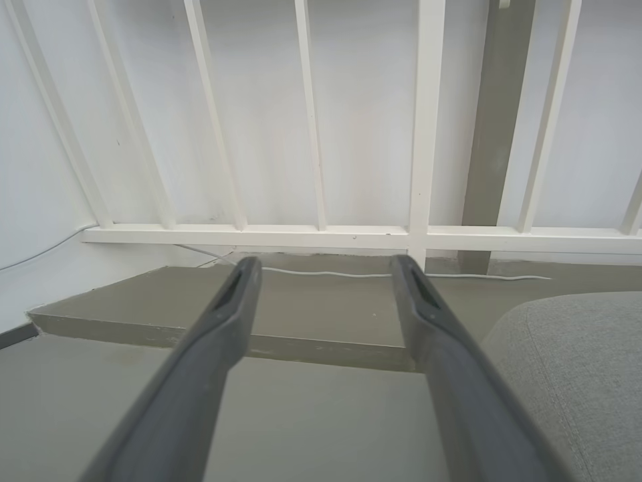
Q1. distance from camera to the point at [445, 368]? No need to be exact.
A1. The depth is 0.07 meters.

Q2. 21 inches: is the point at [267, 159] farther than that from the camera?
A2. yep

